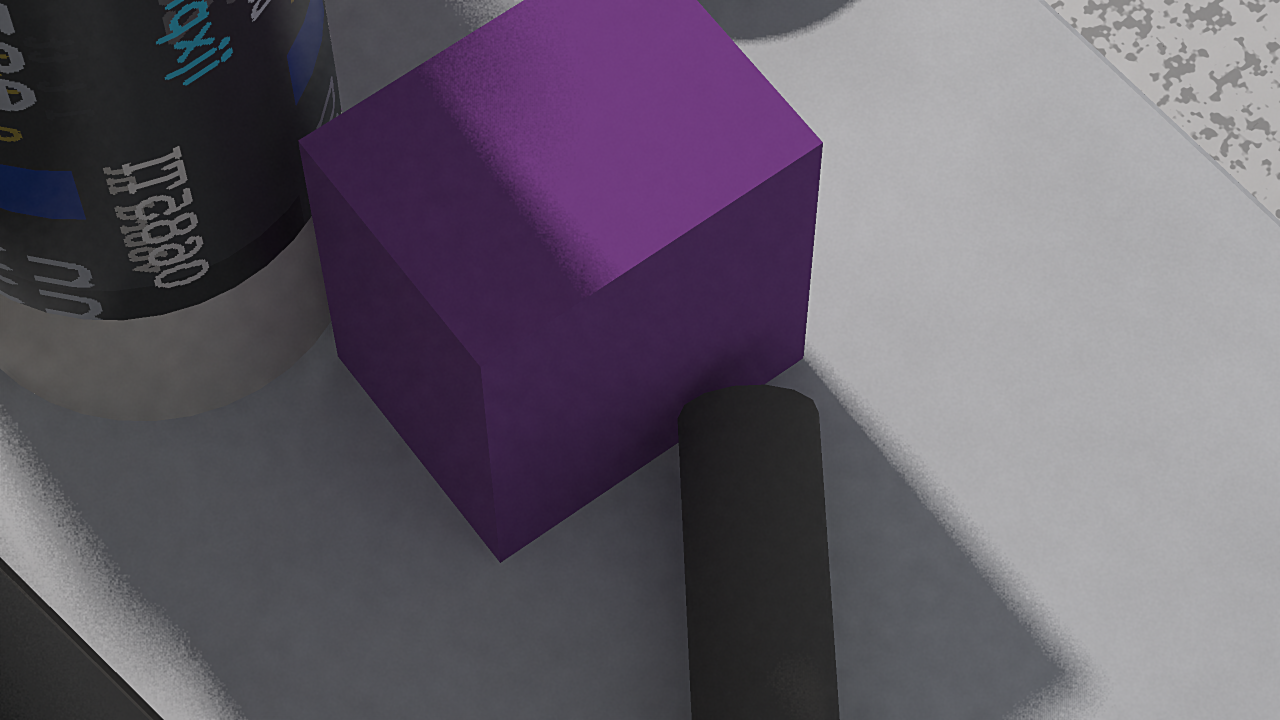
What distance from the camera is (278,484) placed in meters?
0.60

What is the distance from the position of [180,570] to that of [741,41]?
0.488 ft

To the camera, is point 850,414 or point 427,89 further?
point 850,414

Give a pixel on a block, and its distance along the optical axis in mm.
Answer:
[563,247], 538 mm

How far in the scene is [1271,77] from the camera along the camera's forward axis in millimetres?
1467

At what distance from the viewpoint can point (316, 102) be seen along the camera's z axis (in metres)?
0.56

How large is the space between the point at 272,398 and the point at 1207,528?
170 millimetres

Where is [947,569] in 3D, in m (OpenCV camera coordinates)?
(0.054, 0.037, 0.597)

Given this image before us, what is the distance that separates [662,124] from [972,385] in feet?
0.32

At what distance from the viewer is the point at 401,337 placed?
1.850 ft

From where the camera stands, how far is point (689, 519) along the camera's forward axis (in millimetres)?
582

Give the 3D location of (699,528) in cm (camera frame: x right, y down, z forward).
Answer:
(1.0, 2.9, 57.9)

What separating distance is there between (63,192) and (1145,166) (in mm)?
211

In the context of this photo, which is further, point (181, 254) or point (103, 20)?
point (181, 254)

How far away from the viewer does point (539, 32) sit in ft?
1.82

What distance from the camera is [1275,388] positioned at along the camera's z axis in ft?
2.01

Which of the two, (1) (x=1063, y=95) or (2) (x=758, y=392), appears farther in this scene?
(1) (x=1063, y=95)

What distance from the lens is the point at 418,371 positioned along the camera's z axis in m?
0.57
